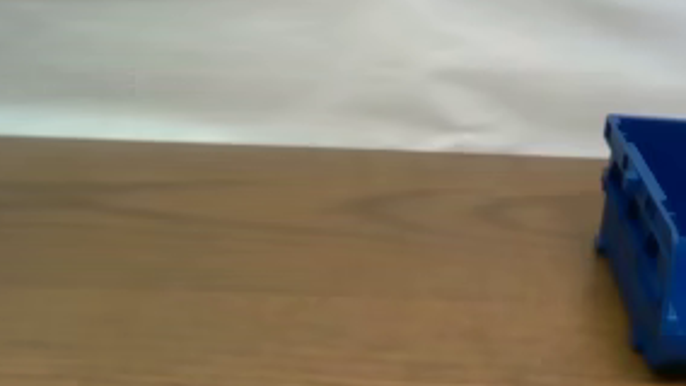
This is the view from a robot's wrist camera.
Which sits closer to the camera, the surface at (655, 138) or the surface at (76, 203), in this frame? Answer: the surface at (655, 138)
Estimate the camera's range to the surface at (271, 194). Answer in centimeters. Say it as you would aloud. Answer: fifty-seven centimetres
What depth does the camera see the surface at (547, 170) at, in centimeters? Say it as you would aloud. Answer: sixty-one centimetres
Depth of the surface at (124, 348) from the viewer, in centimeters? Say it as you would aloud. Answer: forty-two centimetres
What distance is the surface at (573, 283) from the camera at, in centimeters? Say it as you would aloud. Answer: forty-six centimetres
